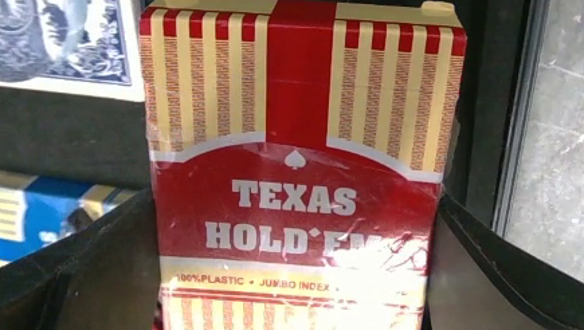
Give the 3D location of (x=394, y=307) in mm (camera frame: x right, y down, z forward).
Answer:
(25, 34, 142)

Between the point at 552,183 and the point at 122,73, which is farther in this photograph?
the point at 552,183

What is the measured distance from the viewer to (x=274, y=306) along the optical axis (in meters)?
0.14

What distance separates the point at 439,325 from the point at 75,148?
154mm

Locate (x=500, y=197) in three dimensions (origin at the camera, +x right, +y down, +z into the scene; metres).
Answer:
(0.067, 0.010, 0.185)

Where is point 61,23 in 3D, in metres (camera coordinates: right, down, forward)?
(-0.073, -0.045, 0.184)

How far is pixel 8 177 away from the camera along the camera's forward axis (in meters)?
0.24

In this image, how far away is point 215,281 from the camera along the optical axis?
0.469 feet

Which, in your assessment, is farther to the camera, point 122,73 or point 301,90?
point 122,73

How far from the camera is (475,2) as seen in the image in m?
0.17

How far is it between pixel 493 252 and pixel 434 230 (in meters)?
0.03

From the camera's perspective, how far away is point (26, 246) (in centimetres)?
24.5

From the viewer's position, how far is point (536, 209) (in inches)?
9.47

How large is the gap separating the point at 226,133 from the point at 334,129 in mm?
23

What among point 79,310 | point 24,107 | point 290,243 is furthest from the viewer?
point 24,107

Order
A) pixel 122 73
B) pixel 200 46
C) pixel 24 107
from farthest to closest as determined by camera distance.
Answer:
pixel 24 107 → pixel 122 73 → pixel 200 46

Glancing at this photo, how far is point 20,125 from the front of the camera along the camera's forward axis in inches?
8.78

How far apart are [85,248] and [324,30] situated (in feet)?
0.19

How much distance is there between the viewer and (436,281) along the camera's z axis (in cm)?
12.7

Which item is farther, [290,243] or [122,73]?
[122,73]

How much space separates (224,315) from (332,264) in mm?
31

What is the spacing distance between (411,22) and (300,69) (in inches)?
0.95

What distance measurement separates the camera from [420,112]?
0.12 m
